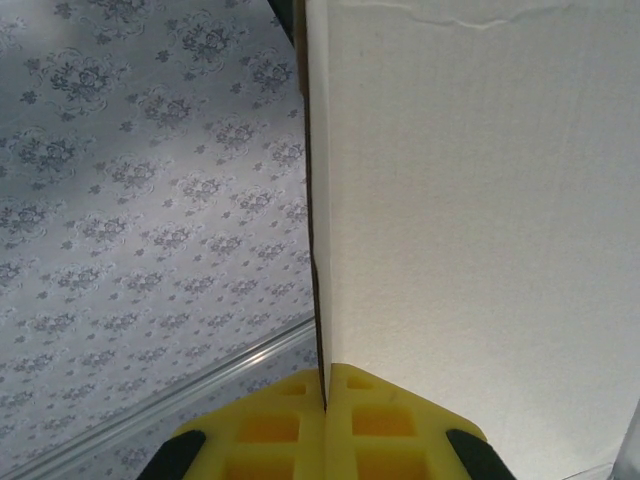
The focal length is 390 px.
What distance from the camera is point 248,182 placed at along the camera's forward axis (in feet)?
1.81

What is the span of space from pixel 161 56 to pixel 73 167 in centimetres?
15.6

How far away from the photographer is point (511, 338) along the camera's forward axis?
0.431 ft

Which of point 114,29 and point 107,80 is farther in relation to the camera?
point 107,80

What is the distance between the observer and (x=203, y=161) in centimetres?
49.8

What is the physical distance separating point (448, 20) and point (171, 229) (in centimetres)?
51.5

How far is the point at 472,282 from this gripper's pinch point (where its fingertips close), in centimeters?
5.4

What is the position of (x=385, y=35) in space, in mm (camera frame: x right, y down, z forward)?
(13, -43, 81)

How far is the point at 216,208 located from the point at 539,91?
1.641 feet

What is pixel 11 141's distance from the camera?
0.38 m

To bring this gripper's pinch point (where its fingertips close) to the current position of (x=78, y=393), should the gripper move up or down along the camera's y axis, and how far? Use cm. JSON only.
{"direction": "down", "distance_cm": 22.7}

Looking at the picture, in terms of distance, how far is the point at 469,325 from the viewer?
122mm

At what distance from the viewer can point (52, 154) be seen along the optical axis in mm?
406

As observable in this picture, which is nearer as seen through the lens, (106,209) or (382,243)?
(382,243)

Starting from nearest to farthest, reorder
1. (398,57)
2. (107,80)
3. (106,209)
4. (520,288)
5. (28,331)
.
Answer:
(398,57) → (520,288) → (107,80) → (106,209) → (28,331)

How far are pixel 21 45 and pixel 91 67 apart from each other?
0.175 feet

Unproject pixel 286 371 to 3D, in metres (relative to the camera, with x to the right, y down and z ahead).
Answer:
(-0.073, 0.273, 0.812)

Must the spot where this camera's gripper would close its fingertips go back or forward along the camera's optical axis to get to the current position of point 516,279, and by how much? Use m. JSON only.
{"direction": "forward", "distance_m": 0.028}

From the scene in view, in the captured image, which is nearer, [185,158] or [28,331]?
[185,158]

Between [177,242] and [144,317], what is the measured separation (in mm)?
157

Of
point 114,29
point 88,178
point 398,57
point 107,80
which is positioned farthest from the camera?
point 88,178

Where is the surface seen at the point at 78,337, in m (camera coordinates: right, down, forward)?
(-0.366, 0.146, 0.583)

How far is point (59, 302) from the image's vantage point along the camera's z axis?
52.7 cm

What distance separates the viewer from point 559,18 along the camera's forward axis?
0.10 metres

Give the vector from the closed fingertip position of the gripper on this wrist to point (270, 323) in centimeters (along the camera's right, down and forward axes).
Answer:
(-10.7, 13.8, 72.2)

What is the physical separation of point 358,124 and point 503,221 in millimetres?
54

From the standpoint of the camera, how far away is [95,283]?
53.6 cm
